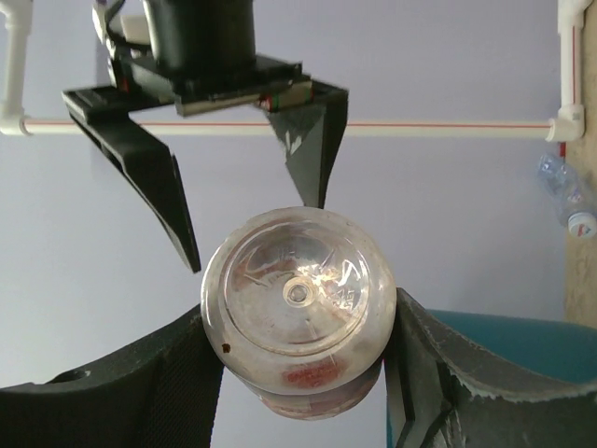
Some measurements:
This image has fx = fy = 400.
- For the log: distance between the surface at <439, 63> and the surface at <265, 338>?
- 67.5 centimeters
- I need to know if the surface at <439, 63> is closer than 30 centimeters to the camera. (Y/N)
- N
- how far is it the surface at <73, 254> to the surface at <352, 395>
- 77.7 centimeters
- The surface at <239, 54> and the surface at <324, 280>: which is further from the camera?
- the surface at <239, 54>
